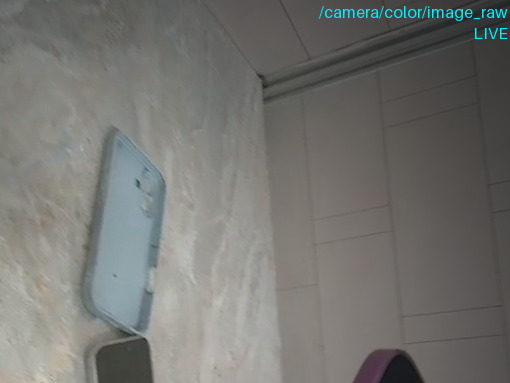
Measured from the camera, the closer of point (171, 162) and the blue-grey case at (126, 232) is the blue-grey case at (126, 232).
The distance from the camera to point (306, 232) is 83.2cm.
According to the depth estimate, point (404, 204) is 78.8cm from the camera.
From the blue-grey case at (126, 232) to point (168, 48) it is 20.6cm.
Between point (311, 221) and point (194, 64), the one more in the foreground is point (194, 64).
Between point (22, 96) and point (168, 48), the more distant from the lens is point (168, 48).
